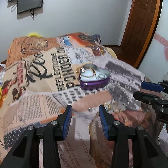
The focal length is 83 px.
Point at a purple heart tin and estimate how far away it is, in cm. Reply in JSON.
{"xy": [94, 84], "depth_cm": 22.7}
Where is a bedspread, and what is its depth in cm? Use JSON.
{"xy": [35, 101], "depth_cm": 16.5}
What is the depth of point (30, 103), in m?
0.16
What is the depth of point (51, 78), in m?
0.26
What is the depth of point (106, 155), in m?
0.11
